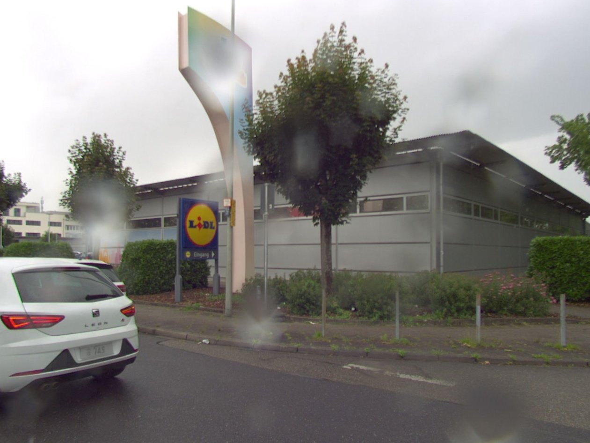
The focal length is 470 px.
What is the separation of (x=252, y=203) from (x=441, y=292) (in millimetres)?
7303

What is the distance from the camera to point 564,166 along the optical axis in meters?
29.2

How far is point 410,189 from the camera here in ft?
55.0

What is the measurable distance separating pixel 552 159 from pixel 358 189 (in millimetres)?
22079

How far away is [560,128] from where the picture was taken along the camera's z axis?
1203 inches

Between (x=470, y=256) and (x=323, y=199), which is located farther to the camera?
(x=470, y=256)

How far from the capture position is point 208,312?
1162 centimetres

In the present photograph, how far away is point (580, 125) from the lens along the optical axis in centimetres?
2780

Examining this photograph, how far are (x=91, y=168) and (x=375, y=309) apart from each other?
14117 millimetres

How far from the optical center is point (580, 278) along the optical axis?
1309cm

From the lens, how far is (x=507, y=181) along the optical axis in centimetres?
2220

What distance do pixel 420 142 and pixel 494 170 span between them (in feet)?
22.8

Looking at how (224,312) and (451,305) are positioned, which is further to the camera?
(224,312)

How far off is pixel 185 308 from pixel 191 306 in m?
0.23

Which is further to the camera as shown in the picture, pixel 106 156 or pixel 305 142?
pixel 106 156

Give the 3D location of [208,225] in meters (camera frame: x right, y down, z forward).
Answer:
(-2.63, 0.14, 13.91)

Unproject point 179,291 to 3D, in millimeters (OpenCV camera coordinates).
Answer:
(-3312, 1933, 13068)

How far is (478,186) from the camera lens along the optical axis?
19.9 m

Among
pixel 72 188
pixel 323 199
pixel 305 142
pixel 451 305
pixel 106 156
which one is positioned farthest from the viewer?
pixel 106 156

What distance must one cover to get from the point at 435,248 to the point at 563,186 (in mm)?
13919

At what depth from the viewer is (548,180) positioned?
2371cm

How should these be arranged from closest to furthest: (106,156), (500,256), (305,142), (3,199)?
(305,142) → (106,156) → (500,256) → (3,199)

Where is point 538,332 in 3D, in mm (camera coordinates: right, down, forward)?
(4373, 1953, 8766)
